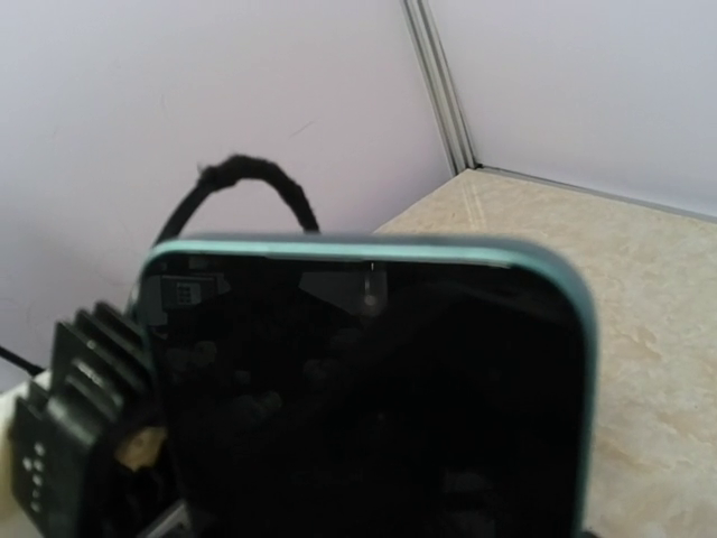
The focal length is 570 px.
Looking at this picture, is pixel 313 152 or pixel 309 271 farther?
pixel 313 152

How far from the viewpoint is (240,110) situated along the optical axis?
0.737 metres

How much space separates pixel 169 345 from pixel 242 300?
1.8 cm

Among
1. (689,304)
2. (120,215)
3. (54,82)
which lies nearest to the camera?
(689,304)

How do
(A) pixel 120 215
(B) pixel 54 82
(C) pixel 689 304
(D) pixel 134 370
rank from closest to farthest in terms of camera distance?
(D) pixel 134 370, (C) pixel 689 304, (B) pixel 54 82, (A) pixel 120 215

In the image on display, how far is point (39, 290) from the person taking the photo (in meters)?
0.652

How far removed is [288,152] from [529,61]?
0.357 metres

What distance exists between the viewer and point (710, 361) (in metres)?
0.444

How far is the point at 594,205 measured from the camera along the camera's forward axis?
0.703m

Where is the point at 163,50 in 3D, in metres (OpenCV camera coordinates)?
(-0.234, -0.269, 0.659)

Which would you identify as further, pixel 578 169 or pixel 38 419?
pixel 578 169

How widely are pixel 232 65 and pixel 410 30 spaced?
0.300 meters

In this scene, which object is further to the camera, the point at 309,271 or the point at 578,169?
the point at 578,169

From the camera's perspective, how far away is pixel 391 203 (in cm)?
91.8

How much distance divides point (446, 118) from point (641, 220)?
15.01 inches

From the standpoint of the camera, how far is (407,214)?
2.819 ft

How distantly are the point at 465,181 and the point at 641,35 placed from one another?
14.35 inches

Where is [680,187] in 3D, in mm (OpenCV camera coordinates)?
(404, -101, 644)

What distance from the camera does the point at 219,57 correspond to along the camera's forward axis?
27.61 inches

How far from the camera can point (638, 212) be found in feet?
2.160

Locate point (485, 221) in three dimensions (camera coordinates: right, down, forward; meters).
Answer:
(0.180, -0.065, 0.762)

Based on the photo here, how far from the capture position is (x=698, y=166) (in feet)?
1.994

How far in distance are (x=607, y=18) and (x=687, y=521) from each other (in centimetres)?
53.7
